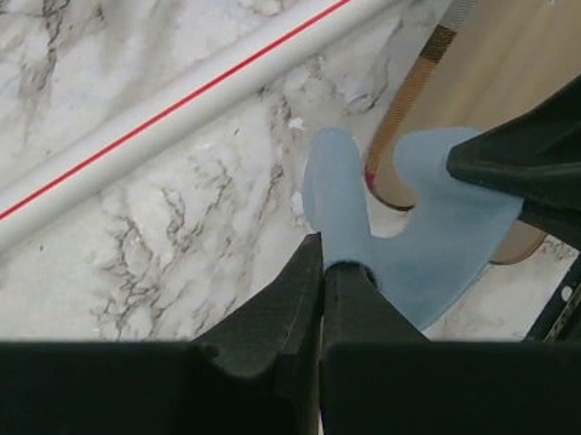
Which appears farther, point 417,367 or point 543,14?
point 543,14

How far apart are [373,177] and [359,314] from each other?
167mm

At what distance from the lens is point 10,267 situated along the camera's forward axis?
0.306 m

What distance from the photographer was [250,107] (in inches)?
11.40

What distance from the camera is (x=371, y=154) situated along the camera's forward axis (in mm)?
251

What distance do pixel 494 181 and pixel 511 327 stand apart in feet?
0.646

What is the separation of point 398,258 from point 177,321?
0.178 metres

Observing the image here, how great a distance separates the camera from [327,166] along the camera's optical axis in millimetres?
157

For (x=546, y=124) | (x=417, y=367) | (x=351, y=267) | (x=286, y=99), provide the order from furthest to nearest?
(x=286, y=99), (x=546, y=124), (x=351, y=267), (x=417, y=367)

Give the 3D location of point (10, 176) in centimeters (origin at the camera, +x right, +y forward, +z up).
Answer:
(-14.0, 29.6, 2.1)

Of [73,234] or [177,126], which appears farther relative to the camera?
[73,234]

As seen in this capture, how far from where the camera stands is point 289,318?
91 millimetres

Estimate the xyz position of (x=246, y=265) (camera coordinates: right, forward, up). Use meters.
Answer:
(-0.023, 0.306, -0.026)

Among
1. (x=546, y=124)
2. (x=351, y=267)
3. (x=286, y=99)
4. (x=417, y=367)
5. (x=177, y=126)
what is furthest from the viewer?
(x=286, y=99)

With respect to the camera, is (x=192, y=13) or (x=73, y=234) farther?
(x=73, y=234)

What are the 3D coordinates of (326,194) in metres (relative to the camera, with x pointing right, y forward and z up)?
(0.010, 0.148, 0.006)

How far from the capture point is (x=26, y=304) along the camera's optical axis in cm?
31.0

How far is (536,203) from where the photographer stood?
0.137 metres

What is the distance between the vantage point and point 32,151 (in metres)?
0.294

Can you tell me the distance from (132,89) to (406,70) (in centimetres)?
14.0

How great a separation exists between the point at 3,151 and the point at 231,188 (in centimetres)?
11.4

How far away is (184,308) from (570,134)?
228mm

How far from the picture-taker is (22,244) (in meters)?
0.303
